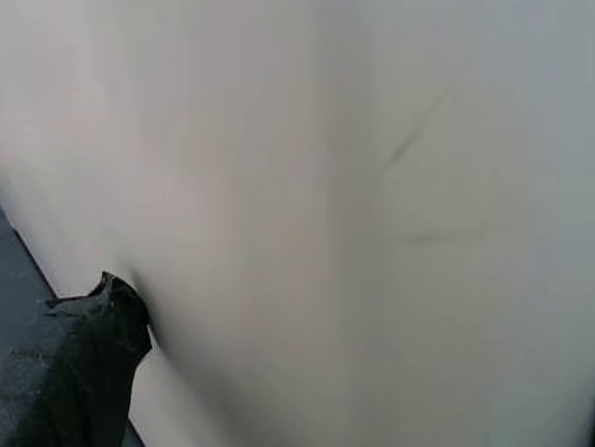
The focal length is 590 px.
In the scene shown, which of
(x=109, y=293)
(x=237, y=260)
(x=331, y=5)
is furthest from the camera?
(x=109, y=293)

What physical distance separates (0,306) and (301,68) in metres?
0.378

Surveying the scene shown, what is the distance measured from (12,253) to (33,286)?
0.070 meters

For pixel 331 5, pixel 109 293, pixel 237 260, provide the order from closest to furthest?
pixel 331 5
pixel 237 260
pixel 109 293

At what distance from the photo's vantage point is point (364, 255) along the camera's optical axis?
52mm

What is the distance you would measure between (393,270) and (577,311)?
2.2 centimetres

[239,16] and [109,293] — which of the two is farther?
[109,293]

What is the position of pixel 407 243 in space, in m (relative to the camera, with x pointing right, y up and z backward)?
(0.010, -0.002, -0.051)

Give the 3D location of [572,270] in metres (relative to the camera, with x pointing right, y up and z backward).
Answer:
(0.027, -0.005, -0.057)

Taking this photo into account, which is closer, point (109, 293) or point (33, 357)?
point (33, 357)

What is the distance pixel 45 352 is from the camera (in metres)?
0.070

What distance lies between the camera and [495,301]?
0.179 feet

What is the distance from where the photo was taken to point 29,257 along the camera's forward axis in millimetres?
423

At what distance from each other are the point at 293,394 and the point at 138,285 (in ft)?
0.153

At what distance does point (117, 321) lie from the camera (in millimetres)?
87

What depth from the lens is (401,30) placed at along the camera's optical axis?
4.4 centimetres

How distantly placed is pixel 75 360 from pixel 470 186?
0.051 m

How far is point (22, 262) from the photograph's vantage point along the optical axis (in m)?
0.418

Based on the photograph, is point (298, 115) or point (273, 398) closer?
point (298, 115)

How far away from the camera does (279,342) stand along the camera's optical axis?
6.4 cm

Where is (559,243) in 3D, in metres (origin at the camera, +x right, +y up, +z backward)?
(0.025, -0.002, -0.055)

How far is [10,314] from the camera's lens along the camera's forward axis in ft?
1.170

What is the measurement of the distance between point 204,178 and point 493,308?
0.107ft
